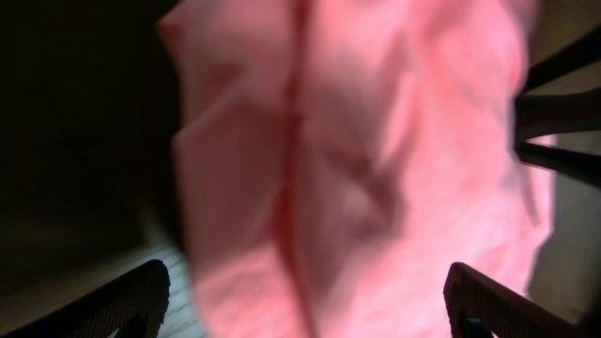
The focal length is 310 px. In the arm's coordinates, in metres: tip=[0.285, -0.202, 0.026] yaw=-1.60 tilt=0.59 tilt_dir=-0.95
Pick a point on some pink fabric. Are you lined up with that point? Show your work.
Pink fabric: at (355, 184)
Spot straight below the gripper: (274, 255)
Error right in the image: about 0.035 m
Error up in the image: about 0.025 m
Image right, in the arm's axes = (cos(yaw), sin(yaw)) = (cos(-1.60), sin(-1.60)) = (-0.029, -1.000)
Image up, in the arm's axes = (-sin(yaw), cos(yaw)) = (1.000, -0.029)
Move = error right * image right + error up * image up = 0.035 * (-0.029, -1.000) + 0.025 * (1.000, -0.029) = (0.024, -0.036) m
Target = tip + move = (0.285, -0.202) + (0.024, -0.036) = (0.309, -0.238) m
Distance to move = sqrt(0.024^2 + (-0.036)^2) = 0.043 m
Lined up (within 0.02 m)? 0.043 >= 0.02, so no
